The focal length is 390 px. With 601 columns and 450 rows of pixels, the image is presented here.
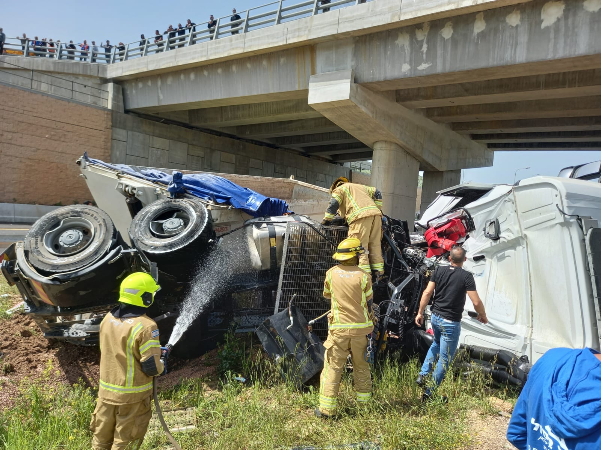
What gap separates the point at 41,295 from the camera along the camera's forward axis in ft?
13.2

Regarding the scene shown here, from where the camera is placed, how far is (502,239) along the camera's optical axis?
3.90 meters

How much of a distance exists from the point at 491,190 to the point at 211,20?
508 inches

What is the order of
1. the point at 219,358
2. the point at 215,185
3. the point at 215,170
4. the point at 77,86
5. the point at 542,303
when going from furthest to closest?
the point at 215,170 → the point at 77,86 → the point at 215,185 → the point at 219,358 → the point at 542,303

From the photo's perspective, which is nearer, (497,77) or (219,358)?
(219,358)

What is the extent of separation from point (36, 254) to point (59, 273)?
401 mm

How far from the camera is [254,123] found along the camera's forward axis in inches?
689

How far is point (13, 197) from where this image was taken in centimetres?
1496

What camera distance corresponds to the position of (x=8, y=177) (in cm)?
1470

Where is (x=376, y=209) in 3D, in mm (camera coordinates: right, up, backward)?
(941, 192, -4812)

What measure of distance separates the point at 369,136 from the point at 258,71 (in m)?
4.29

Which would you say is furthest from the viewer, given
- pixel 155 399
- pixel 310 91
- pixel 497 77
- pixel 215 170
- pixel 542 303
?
pixel 215 170

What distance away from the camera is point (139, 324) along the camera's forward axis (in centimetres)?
260

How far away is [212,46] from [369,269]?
11.5m

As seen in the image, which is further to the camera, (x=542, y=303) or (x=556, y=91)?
(x=556, y=91)

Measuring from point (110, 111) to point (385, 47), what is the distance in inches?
488

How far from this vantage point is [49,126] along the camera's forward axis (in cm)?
1543

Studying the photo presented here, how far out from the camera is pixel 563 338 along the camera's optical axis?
3137 mm

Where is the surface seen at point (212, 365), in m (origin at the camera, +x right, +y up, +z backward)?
(-1.02, -1.63, -4.53)

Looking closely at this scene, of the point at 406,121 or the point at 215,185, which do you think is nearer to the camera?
the point at 215,185

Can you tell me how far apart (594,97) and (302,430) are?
12553 millimetres

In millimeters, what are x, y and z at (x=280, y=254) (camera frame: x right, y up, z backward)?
(-248, -366, -4918)

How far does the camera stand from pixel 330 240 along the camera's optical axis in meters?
4.73
